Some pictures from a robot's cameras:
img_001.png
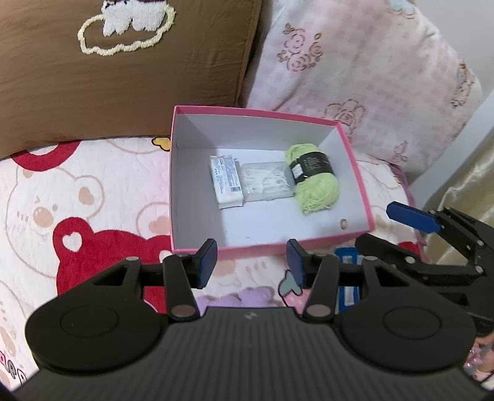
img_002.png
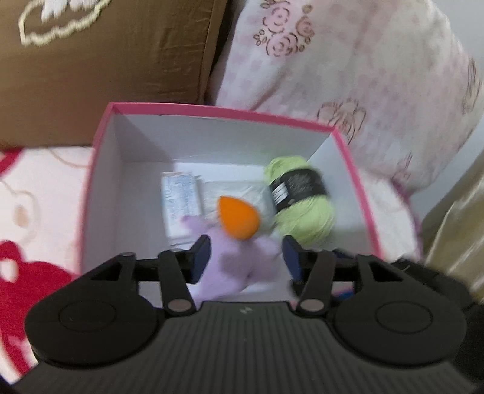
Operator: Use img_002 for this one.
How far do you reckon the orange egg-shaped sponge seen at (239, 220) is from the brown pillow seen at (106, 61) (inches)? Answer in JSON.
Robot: {"estimate_in": 9.1}
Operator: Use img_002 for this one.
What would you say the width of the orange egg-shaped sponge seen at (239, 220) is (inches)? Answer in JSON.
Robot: {"estimate_in": 1.9}
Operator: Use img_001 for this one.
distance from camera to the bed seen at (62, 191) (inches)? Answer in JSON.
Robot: {"estimate_in": 12.0}
